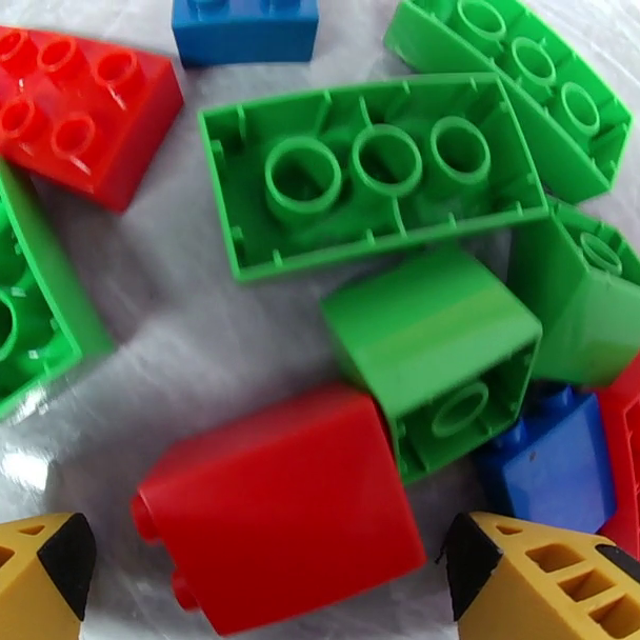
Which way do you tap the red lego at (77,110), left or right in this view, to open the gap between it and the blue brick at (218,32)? Left
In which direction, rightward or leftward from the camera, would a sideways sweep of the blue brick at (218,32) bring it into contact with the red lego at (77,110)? Leftward
